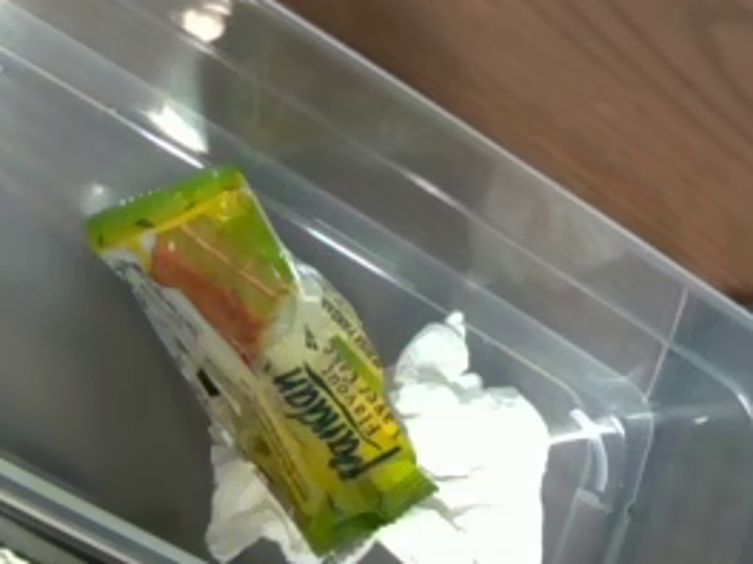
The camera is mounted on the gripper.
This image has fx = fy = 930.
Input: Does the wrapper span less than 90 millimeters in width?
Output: yes
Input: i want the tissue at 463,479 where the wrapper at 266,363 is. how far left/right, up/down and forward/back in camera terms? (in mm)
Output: left by 62, up by 39 and back by 12
